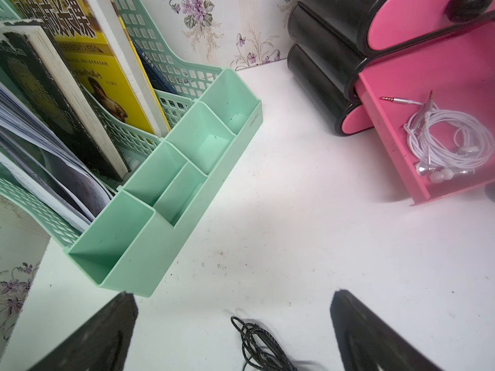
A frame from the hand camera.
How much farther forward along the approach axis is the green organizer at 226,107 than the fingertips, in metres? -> 0.333 m
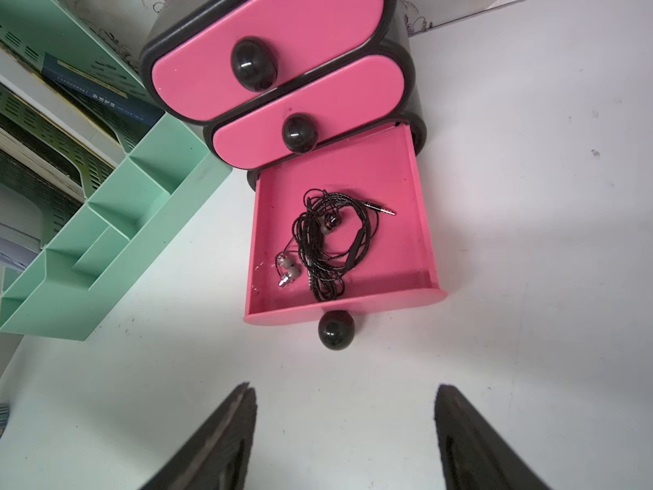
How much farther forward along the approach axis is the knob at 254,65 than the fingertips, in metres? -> 0.144 m
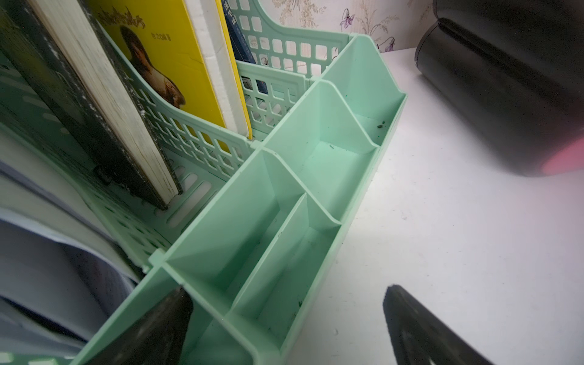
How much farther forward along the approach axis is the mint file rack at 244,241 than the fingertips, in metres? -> 0.054 m
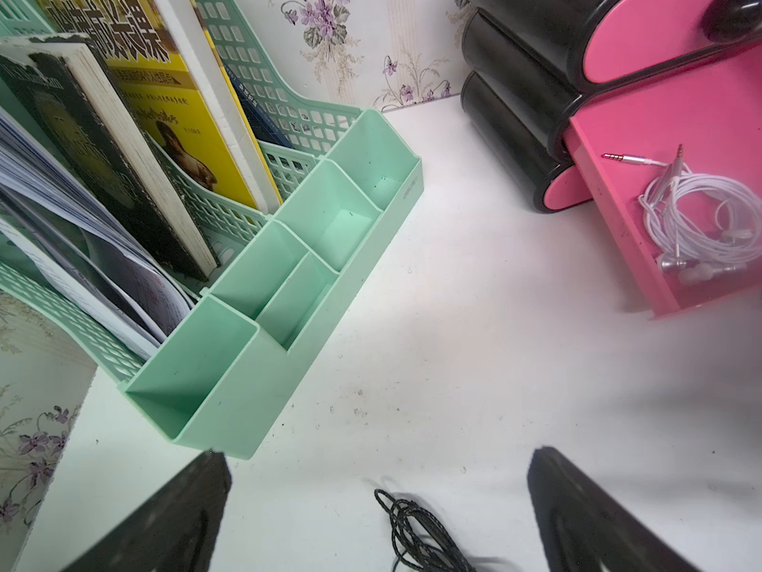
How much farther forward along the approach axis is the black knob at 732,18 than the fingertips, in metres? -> 0.183 m
